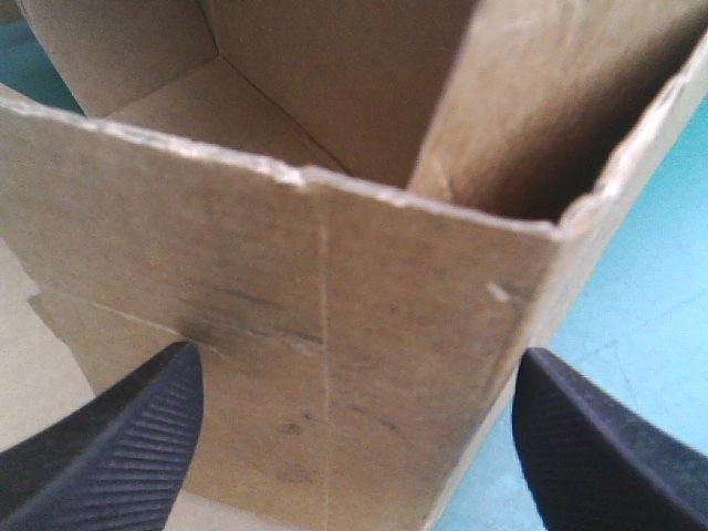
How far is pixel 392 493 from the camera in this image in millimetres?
150

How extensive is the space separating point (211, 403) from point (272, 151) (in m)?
0.18

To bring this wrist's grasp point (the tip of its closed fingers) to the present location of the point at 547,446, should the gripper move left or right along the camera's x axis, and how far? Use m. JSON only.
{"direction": "right", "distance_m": 0.035}

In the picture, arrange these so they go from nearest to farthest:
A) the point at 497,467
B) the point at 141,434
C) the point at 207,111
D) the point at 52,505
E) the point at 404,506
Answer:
1. the point at 52,505
2. the point at 141,434
3. the point at 404,506
4. the point at 497,467
5. the point at 207,111

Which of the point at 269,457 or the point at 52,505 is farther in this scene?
the point at 269,457

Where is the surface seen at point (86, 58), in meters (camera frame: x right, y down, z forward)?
(-0.139, -0.095, 0.288)

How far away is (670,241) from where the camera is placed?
0.945 feet

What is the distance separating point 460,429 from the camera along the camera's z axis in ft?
0.38

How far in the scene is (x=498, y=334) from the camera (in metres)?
0.09

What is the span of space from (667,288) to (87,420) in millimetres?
273

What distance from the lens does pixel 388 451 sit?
5.27 inches

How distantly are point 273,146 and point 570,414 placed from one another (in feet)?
0.79

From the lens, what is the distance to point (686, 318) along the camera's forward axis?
266mm

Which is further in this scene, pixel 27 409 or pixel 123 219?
pixel 27 409

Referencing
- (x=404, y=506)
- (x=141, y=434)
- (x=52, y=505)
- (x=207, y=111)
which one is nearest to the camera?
(x=52, y=505)

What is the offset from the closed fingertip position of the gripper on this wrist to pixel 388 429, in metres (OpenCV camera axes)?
(0.007, 0.012, 0.004)

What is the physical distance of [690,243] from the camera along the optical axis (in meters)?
0.29

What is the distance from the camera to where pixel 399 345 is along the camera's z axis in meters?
0.10

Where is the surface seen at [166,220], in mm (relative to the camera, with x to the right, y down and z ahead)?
(-34, -4, 101)

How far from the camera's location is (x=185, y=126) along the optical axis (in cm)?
31.2

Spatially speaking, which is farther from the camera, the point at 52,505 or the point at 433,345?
the point at 433,345

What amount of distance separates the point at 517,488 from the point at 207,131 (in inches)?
9.34

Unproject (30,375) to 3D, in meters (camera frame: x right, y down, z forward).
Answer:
(-0.143, 0.060, 0.244)

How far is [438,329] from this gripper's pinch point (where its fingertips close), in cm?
3.3

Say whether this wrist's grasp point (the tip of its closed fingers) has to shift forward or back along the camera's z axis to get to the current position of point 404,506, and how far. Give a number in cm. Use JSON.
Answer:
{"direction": "forward", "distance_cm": 3.0}

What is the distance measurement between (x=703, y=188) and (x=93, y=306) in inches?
12.29

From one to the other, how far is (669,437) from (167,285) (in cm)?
9.5
